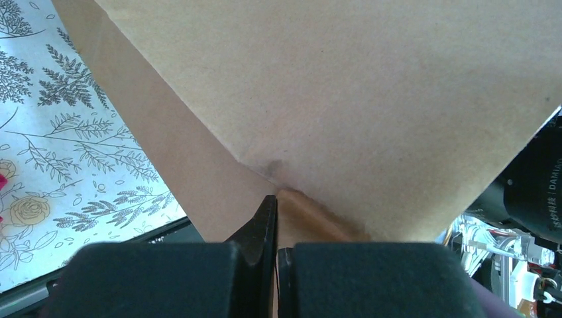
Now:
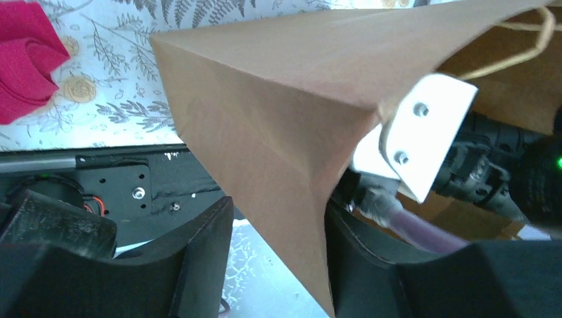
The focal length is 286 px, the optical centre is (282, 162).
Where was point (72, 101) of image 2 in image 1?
[24, 225]
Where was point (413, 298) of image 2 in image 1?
on the gripper
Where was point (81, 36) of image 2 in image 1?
[14, 153]
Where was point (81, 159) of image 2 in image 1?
[54, 285]
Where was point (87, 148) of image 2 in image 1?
[56, 270]
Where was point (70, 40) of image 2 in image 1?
[3, 162]
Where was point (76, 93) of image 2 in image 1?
[26, 216]
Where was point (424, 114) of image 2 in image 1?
moved
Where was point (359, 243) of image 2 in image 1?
on the gripper
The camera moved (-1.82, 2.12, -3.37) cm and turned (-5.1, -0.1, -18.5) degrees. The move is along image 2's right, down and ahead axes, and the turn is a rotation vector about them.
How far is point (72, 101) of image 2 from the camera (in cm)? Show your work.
In image 1: (24, 225)
Lens distortion: small
With the camera's turn undone = (24, 225) rotated by (5.1, 0.1, 18.5) degrees = (23, 115)
Parallax in x = 23 - 72 = -49 px
Pixels from centre = 23 - 282 = -259 px
Depth = (focal length * move right - pixels from centre * move ahead) / parallax = (286 * (-1.82) - (-259) * (-3.37)) / (-49) = (-520.52 - 872.83) / (-49) = -1393.35 / (-49) = 28.4 cm
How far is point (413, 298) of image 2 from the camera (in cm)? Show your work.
In image 1: it moves with the camera, so can't triangulate
Depth by eye ~ 5.5 cm
